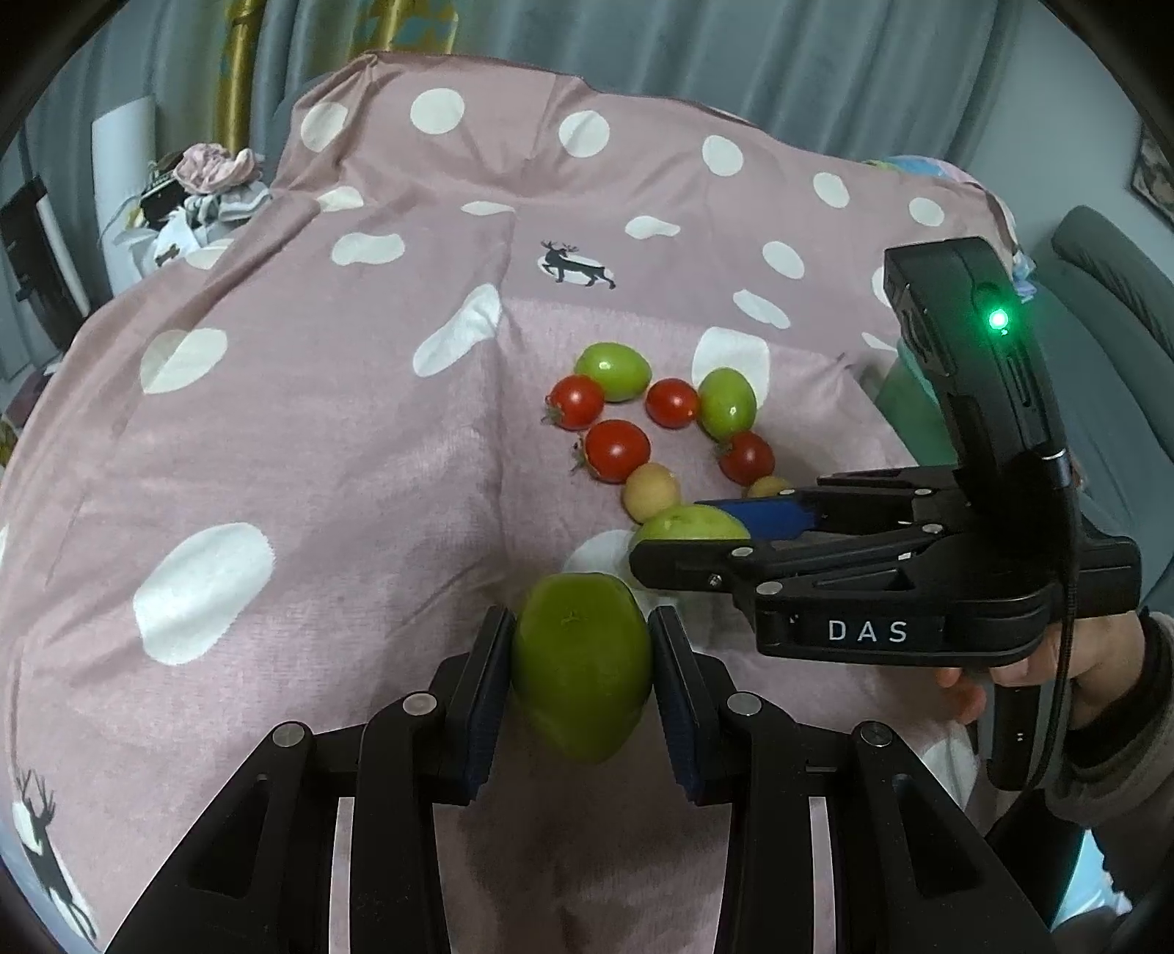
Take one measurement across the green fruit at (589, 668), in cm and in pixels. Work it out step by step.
True size ≈ 3.3 cm
Opposite edges: (512, 668), (651, 668)
Size in the image = 651 - 512 = 139 px
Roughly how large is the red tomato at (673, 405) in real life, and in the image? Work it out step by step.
True size ≈ 2.9 cm
Opposite edges: (653, 384), (690, 422)
Size in the image = sqrt((690 - 653)^2 + (422 - 384)^2) = 53 px
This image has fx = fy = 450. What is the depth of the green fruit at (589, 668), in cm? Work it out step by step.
Distance = focal length * true size / size in the image = 450 * 3.3 / 139 = 10.7 cm
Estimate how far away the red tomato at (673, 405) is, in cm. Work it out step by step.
Distance = focal length * true size / size in the image = 450 * 2.9 / 53 = 24.6 cm
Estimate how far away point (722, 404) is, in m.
0.236
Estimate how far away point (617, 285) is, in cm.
35.6
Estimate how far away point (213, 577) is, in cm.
12.9
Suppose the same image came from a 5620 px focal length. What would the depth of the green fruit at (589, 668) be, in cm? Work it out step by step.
Distance = focal length * true size / size in the image = 5620 * 3.3 / 139 = 133.4 cm
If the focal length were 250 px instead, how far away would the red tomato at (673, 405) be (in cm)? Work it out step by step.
Distance = focal length * true size / size in the image = 250 * 2.9 / 53 = 13.7 cm
